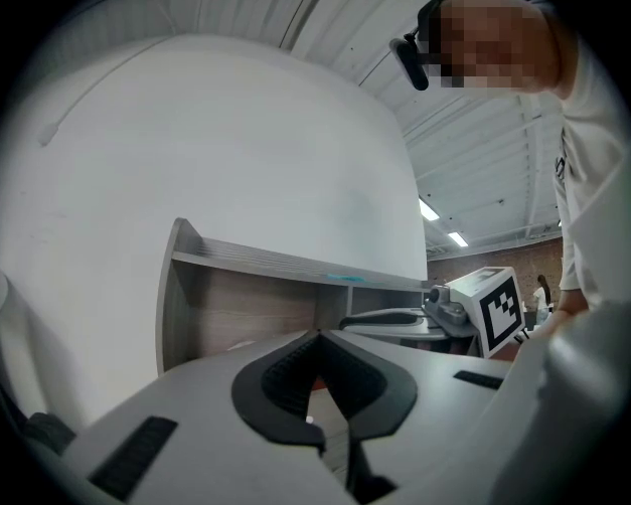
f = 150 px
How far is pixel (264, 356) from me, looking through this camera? 6.9 cm
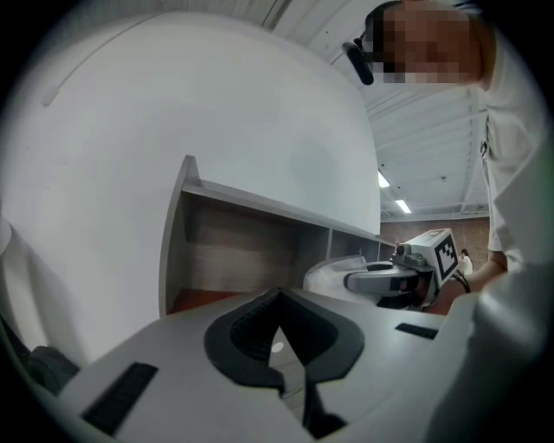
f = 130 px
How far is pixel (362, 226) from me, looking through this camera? 60.9 cm
